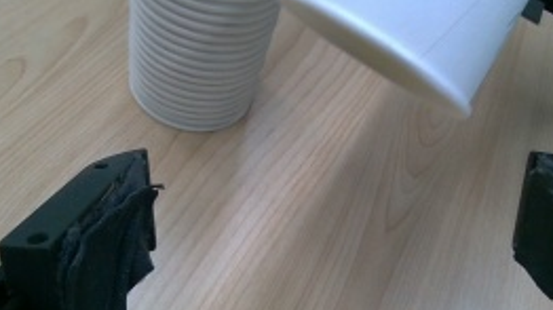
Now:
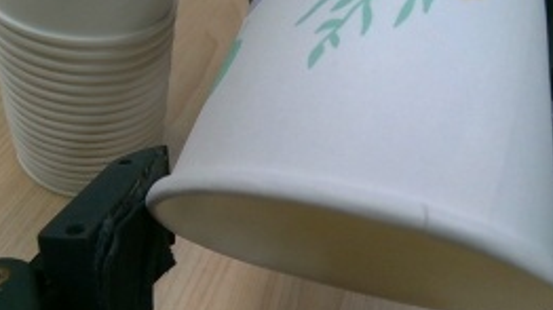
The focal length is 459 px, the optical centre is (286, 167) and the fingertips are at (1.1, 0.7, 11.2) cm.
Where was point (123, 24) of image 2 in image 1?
out of view
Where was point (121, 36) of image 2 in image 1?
out of view
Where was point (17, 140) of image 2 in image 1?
[135, 68]
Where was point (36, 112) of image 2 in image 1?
[158, 43]
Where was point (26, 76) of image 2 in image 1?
[156, 8]
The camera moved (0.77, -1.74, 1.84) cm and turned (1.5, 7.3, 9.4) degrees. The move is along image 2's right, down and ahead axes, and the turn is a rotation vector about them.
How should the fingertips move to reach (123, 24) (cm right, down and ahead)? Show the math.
In image 1: out of view, so can't triangulate
Depth ≈ 16.2 cm
Right of the camera = (x − centre x) × depth ÷ focal length = (123 − 286) × 16.2 ÷ 459 = -5.8 cm
Down from the camera = (y − centre y) × depth ÷ focal length = (24 − 167) × 16.2 ÷ 459 = -5.0 cm
Offset = (right, down, depth) − fingertips = (-5.8, -5.0, 16.2) − (1.1, 0.7, 11.2) = (-6.9, -5.7, 5.0) cm
Between the fingers? no
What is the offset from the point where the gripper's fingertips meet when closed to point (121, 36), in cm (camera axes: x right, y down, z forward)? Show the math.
In image 1: out of view, so can't triangulate
Depth ≈ 16.5 cm
Right of the camera = (x − centre x) × depth ÷ focal length = (121 − 286) × 16.5 ÷ 459 = -5.9 cm
Down from the camera = (y − centre y) × depth ÷ focal length = (36 − 167) × 16.5 ÷ 459 = -4.7 cm
Offset = (right, down, depth) − fingertips = (-5.9, -4.7, 16.5) − (1.1, 0.7, 11.2) = (-7.0, -5.4, 5.3) cm
Between the fingers? no
